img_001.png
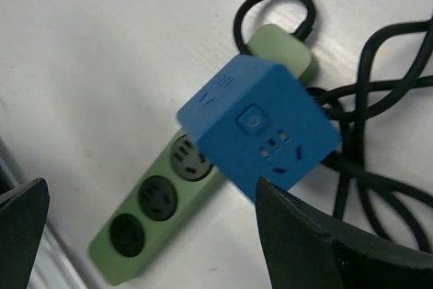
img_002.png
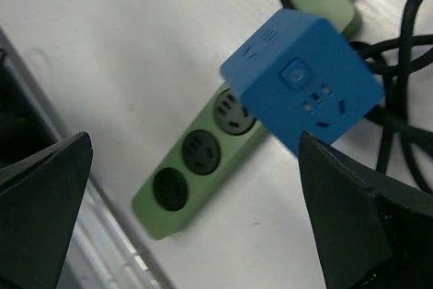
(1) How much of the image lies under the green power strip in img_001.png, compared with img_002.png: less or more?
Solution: less
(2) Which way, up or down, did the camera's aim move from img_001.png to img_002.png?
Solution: down
